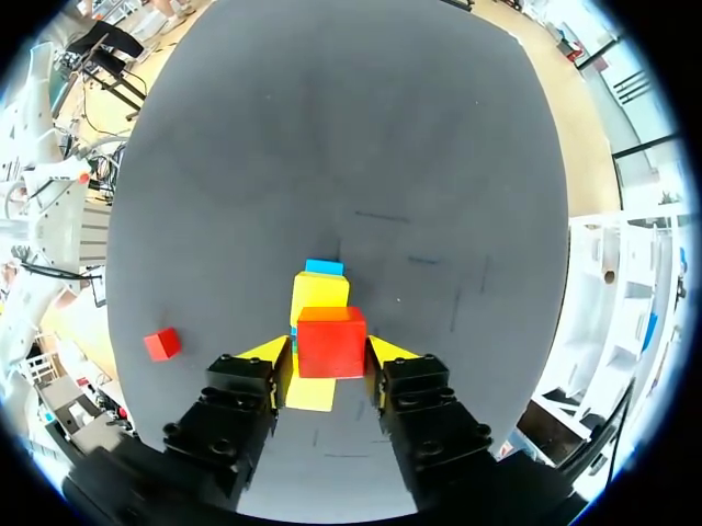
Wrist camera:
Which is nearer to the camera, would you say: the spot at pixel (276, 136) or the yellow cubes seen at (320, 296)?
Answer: yellow cubes seen at (320, 296)
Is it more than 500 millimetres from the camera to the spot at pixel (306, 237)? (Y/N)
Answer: N
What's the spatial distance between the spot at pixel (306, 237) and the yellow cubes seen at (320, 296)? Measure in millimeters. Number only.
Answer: 99
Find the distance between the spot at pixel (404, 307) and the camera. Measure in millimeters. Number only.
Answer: 216
